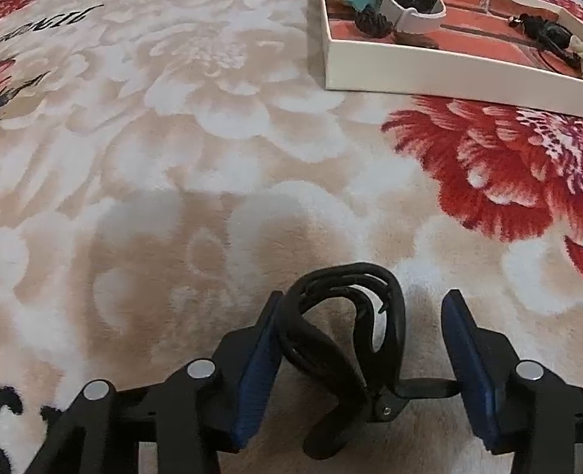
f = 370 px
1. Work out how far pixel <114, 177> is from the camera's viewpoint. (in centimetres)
17.1 centimetres
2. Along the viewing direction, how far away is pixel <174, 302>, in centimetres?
13.3 centimetres
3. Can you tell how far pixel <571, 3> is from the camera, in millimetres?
463 millimetres
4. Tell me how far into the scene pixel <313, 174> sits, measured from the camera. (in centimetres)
17.2 centimetres
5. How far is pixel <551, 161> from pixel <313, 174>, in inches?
5.7 inches
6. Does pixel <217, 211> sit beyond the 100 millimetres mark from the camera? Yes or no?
yes
